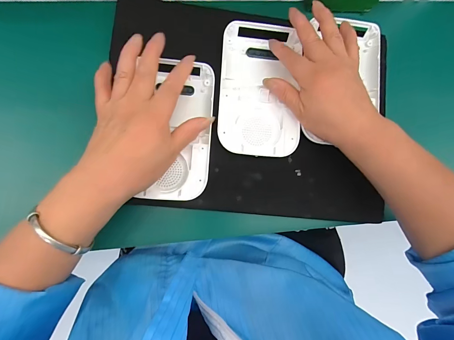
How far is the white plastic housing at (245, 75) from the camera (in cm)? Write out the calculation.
Endpoints: (266, 24), (256, 156)
Real size ≈ 15.8 cm
Apparent size = sqrt((266 - 256)^2 + (156 - 24)^2) = 132 px
Focal length ≈ 270 px
Depth = focal length * real size / apparent size = 270 * 15.8 / 132 = 32.3 cm
